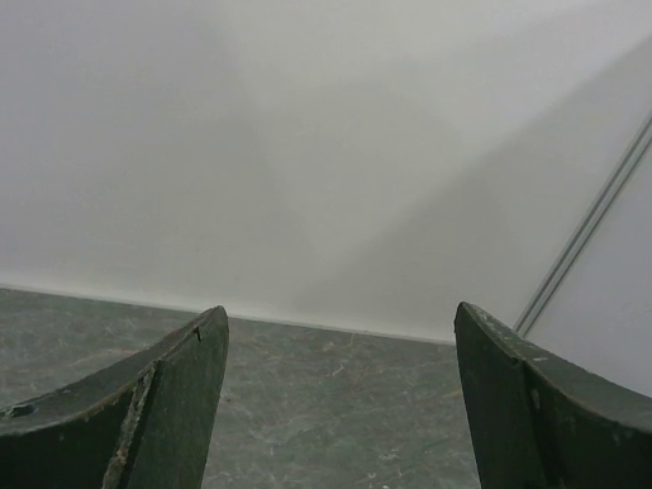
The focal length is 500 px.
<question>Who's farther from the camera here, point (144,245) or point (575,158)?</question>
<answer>Point (575,158).</answer>
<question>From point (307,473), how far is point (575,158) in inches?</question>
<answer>30.9 inches.</answer>
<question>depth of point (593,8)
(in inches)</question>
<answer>32.6 inches.</answer>
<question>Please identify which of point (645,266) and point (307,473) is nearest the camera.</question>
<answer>Point (307,473).</answer>
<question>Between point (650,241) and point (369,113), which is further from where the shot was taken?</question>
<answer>Point (650,241).</answer>
